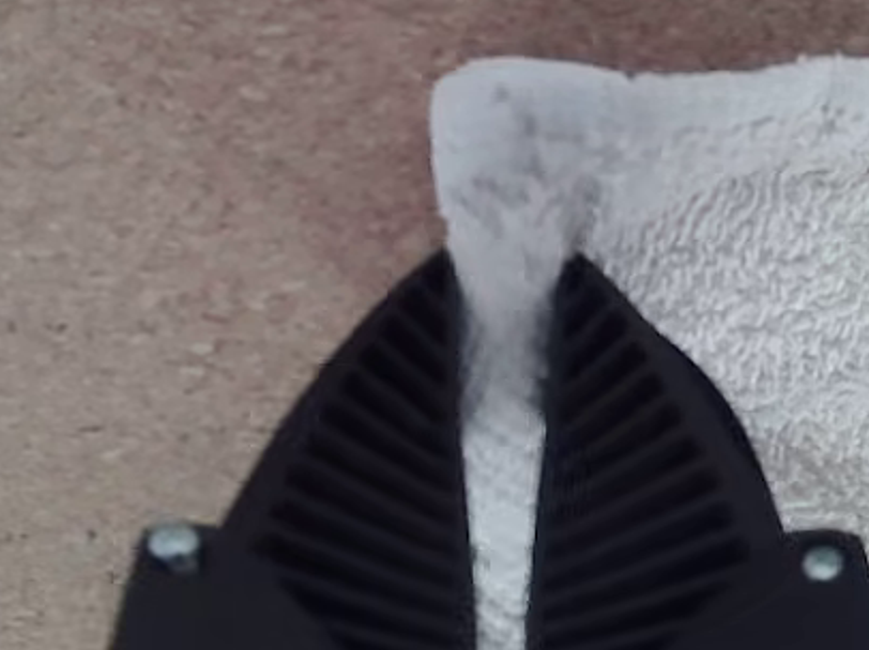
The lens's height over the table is 0.122 meters.
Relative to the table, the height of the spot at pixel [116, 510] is 0.000 meters.
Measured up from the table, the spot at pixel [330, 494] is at 0.022 meters.
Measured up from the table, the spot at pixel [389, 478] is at 0.019 meters.
